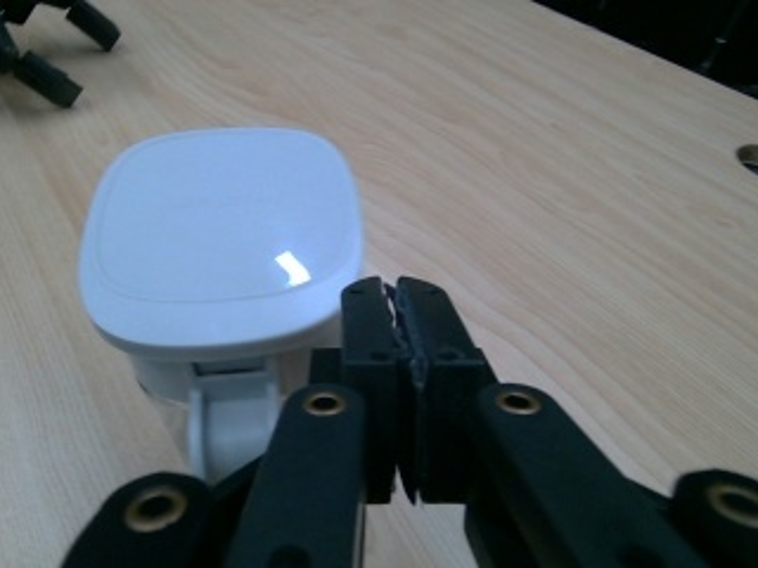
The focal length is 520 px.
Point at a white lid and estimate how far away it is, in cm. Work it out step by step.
Location: (221, 242)
Endpoints: (84, 243), (361, 243)
Apparent size = 361 − 84 = 277 px
Physical size ≈ 7.8 cm
Depth = focal length × physical size / apparent size = 520 × 7.8 / 277 = 14.6 cm
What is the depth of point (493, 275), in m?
0.29
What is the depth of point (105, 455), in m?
0.21
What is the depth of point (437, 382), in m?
0.08
